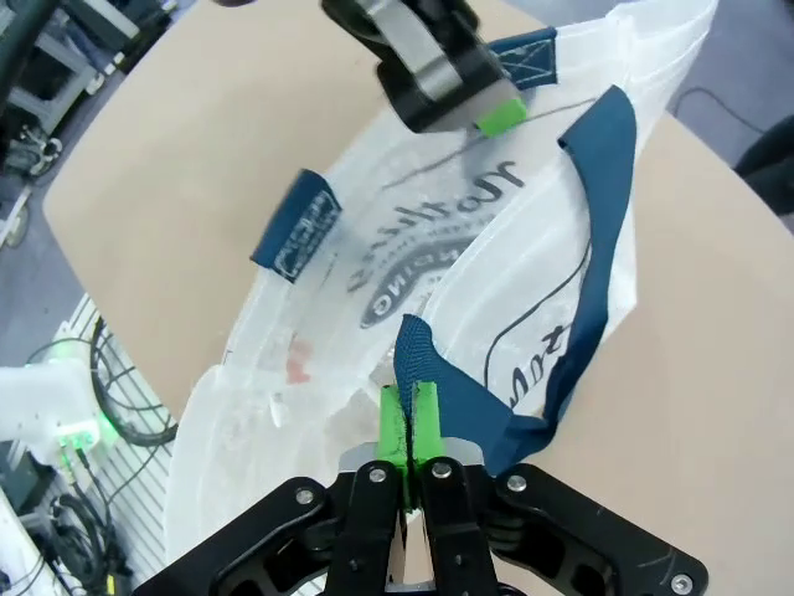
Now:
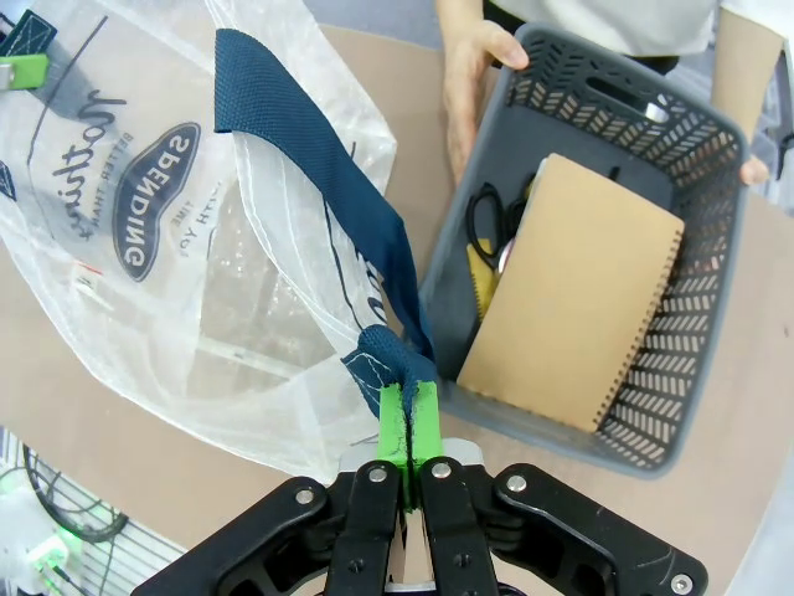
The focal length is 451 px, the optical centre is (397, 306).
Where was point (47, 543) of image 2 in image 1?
[82, 424]
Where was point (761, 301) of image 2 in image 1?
out of view
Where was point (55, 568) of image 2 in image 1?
[78, 449]
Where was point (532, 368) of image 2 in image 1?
[658, 457]
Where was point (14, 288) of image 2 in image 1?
[160, 171]
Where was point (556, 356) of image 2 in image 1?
[681, 455]
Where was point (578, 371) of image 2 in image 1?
[693, 475]
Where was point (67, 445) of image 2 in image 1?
[157, 347]
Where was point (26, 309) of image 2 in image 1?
[166, 197]
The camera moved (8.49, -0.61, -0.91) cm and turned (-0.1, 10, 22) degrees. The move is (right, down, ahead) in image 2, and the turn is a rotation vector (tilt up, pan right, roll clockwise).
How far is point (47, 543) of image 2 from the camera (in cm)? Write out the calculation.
In image 1: (82, 424)
Lens distortion: too large to triangulate
Depth by eye ≈ 49.8 cm
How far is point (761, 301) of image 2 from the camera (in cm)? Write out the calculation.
In image 1: out of view, so can't triangulate
Depth by eye ≈ 39.8 cm
